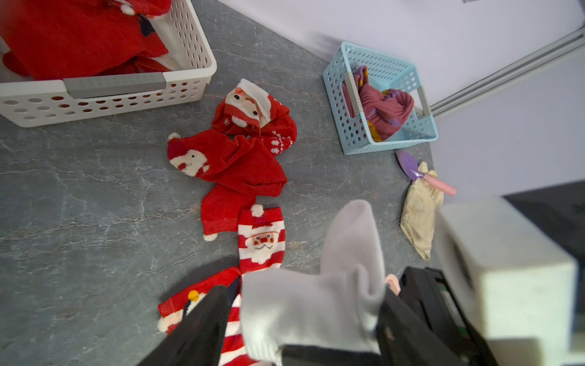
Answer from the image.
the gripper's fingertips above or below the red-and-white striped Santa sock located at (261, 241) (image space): Below
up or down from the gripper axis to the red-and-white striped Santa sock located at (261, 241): Down
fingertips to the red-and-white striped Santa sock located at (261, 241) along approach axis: 7.0 inches
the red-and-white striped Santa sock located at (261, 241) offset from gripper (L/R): Left by 2.0 inches
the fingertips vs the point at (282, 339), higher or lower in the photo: Higher
